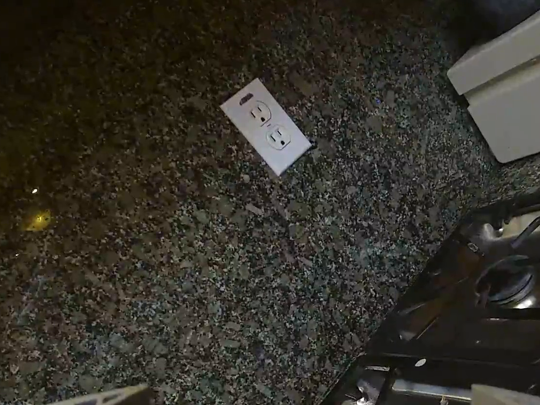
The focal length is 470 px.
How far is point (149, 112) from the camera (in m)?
0.532
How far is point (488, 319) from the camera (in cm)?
46.3
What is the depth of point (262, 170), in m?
0.591
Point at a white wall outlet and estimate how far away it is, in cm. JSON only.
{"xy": [252, 108], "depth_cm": 59.0}
